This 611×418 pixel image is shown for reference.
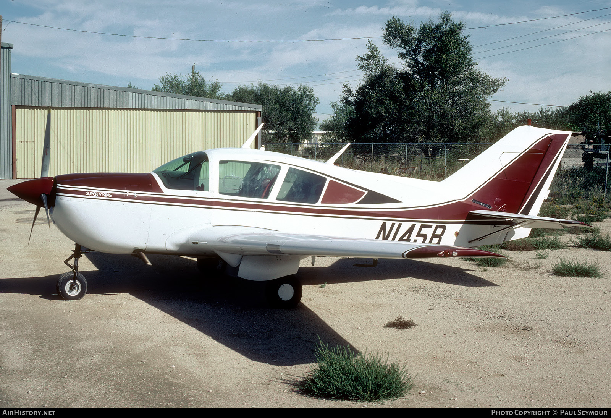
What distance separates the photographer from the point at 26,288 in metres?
6.48

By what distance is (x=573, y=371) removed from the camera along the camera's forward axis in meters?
4.14

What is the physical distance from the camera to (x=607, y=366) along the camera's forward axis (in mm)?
4223

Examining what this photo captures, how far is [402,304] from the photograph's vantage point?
6.25 meters

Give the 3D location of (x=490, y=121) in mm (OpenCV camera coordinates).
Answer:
(12758, -6004, 31188)

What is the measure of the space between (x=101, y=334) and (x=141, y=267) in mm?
3298

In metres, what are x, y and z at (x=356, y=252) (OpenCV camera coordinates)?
(0.53, 0.46, 4.72)

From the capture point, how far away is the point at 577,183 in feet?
62.2

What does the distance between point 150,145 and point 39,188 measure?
17721mm

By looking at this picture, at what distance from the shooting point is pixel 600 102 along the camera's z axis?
4122cm

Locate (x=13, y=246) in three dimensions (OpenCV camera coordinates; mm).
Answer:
(-5865, 749, 9117)

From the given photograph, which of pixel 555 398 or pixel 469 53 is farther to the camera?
pixel 469 53

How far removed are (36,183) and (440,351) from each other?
515cm

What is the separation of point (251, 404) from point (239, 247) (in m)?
2.23

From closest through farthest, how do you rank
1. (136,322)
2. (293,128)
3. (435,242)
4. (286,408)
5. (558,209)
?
(286,408), (136,322), (435,242), (558,209), (293,128)

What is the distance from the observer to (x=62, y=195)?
18.6 ft

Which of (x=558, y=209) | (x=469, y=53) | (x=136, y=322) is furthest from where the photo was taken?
(x=469, y=53)

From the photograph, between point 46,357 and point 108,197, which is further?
point 108,197

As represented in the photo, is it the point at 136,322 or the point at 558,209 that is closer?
the point at 136,322

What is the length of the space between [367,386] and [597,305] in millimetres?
4240

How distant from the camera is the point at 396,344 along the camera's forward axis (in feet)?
15.9

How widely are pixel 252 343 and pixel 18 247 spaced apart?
21.9 ft

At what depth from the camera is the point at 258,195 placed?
629 cm
